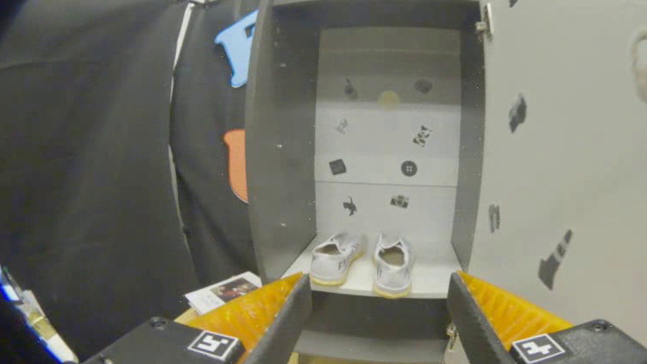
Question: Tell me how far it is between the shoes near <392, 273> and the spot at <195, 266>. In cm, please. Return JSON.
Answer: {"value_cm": 102.5}

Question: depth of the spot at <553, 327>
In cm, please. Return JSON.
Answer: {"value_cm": 6.7}

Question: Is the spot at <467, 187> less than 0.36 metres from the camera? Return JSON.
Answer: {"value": false}

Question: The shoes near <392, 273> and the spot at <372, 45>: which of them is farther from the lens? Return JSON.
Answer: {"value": "spot at <372, 45>"}

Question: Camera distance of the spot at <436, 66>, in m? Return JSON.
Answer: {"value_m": 0.587}

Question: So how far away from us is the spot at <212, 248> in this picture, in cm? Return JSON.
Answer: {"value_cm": 108.6}

